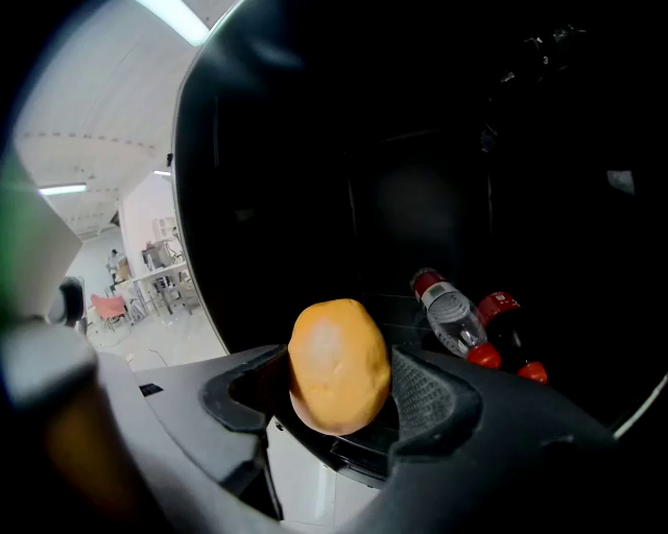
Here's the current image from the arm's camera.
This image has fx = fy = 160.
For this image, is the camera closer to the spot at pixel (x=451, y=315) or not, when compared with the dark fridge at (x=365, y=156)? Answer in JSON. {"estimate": true}
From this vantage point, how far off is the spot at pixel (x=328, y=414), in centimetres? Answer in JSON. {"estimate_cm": 6.9}
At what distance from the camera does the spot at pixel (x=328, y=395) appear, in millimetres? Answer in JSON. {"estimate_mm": 74}
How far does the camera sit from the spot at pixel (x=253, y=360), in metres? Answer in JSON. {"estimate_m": 0.066}
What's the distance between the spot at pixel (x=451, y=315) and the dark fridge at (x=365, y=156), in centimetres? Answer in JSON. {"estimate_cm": 33.5}
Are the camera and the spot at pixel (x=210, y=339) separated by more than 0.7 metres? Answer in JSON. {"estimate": true}
